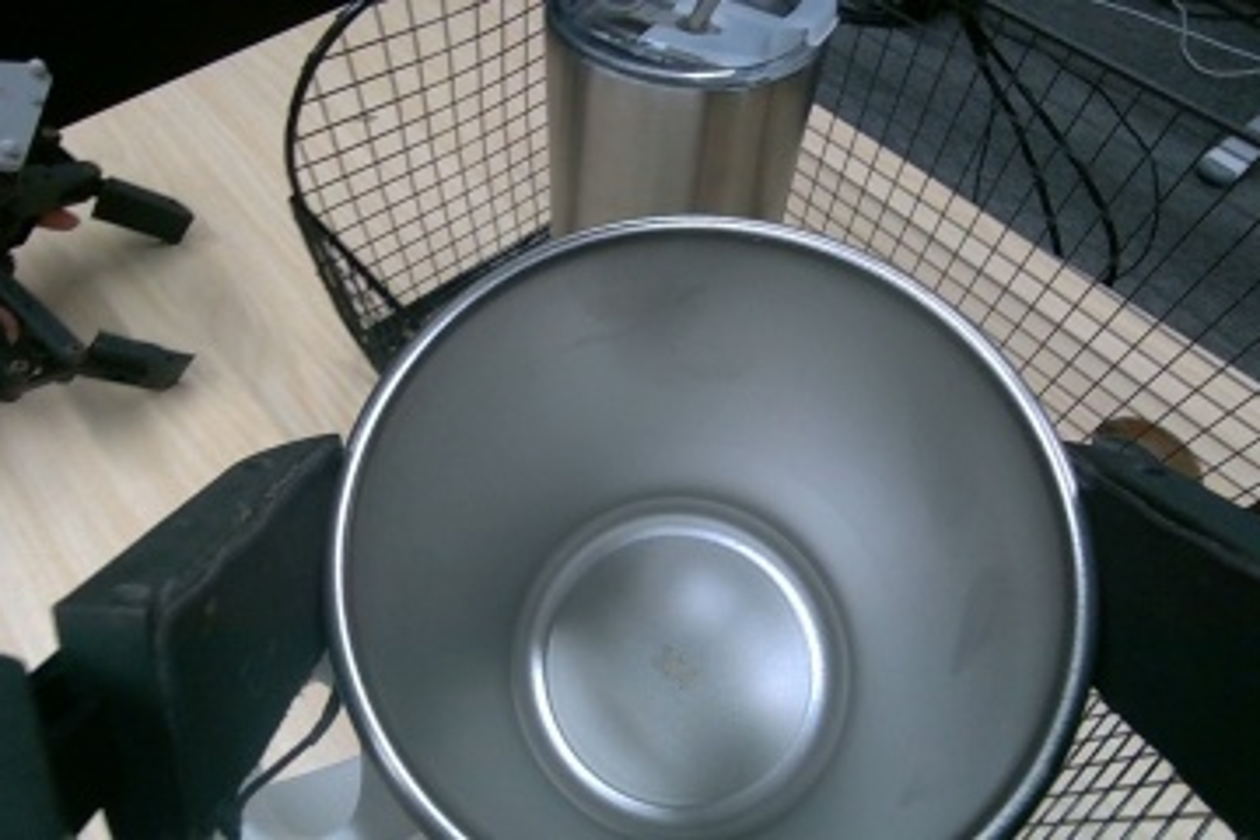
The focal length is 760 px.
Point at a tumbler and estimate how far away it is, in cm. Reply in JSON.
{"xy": [687, 120], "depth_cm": 21.3}
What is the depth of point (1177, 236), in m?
1.293
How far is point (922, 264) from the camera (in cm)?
41.2
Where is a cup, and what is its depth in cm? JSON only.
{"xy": [687, 666], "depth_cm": 10.9}
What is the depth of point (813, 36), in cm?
21.1
